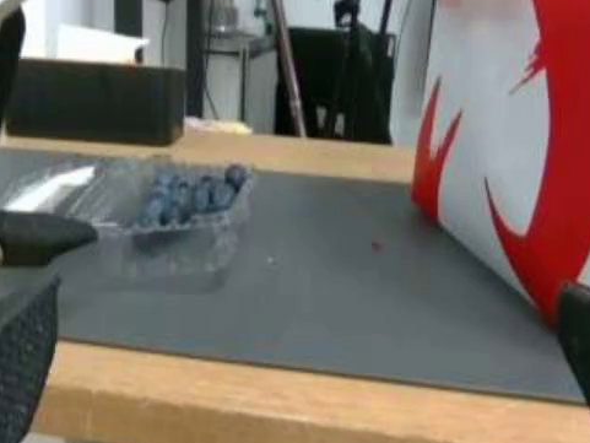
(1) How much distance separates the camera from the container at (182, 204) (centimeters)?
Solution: Relative to the camera, the container at (182, 204) sits at a depth of 45.4 centimeters.
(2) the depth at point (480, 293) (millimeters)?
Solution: Point (480, 293) has a depth from the camera of 403 millimeters.
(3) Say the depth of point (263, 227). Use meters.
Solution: In this image, the depth of point (263, 227) is roughly 0.497 meters.
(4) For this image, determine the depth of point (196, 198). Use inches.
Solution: Looking through the camera, point (196, 198) is about 18.4 inches away.
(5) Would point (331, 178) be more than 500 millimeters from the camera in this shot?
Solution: Yep
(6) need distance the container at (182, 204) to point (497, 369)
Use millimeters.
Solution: The container at (182, 204) and point (497, 369) are 249 millimeters apart.
